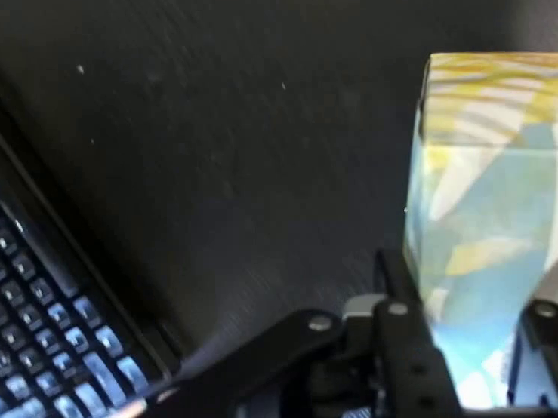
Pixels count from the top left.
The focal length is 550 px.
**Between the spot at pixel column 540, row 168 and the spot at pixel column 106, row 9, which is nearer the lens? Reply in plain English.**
The spot at pixel column 540, row 168 is nearer.

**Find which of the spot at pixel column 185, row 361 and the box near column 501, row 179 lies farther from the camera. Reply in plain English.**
the spot at pixel column 185, row 361

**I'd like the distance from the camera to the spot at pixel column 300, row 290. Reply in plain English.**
I'd estimate 35.2 cm.

